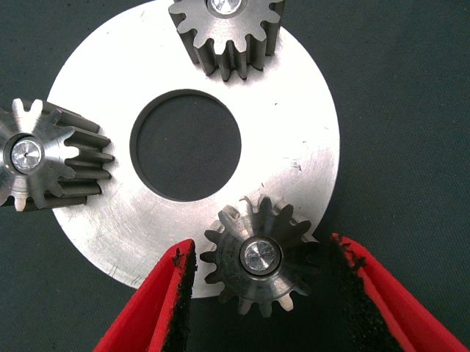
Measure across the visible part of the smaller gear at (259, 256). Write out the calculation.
Physical size ≈ 3.6 cm
Opposite edges: (254, 302), (267, 197)
Size in pixels = sqrt((267 - 254)^2 + (302 - 197)^2) = 106 px
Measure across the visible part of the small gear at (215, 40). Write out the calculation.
Physical size ≈ 3.8 cm
Opposite edges: (182, 40), (276, 40)
Size in pixels = 276 - 182 = 94 px
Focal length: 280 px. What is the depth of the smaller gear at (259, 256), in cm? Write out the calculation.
Depth = focal length * physical size / size in pixels = 280 * 3.6 / 106 = 9.5 cm
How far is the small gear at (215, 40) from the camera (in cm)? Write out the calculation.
Depth = focal length * physical size / size in pixels = 280 * 3.8 / 94 = 11.3 cm
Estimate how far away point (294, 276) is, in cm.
9.4
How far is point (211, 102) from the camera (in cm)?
13.8
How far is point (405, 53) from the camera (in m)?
0.137
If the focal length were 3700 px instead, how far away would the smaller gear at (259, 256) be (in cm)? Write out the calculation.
Depth = focal length * physical size / size in pixels = 3700 * 3.6 / 106 = 125.7 cm
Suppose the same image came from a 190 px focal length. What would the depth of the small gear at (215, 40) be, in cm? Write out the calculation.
Depth = focal length * physical size / size in pixels = 190 * 3.8 / 94 = 7.7 cm
